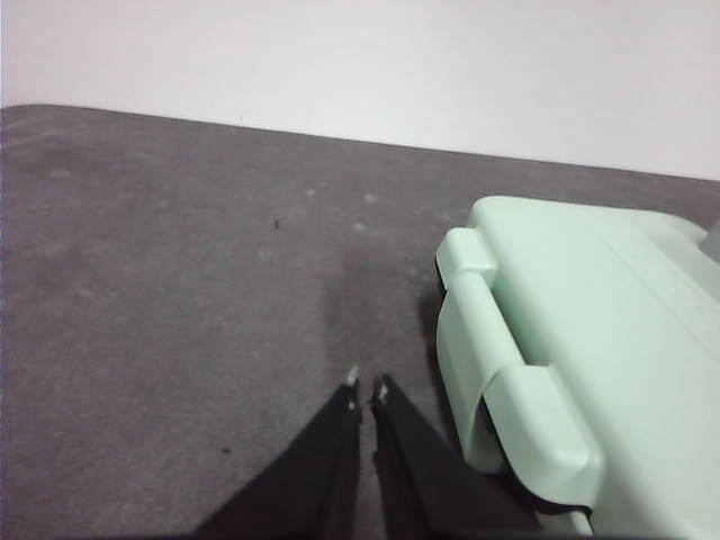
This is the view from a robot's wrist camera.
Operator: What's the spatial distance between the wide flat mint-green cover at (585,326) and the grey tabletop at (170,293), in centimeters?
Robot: Looks like 26.3 centimeters.
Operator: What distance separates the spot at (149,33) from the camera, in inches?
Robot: The depth is 24.2 inches.
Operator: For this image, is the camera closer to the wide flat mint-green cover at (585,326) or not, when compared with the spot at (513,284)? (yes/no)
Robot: yes
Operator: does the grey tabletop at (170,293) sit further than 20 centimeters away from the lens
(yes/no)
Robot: yes
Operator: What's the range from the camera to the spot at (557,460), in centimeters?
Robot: Somewhere near 17.6 centimeters.
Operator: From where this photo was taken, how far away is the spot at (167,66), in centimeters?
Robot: 63.6 centimeters or so.
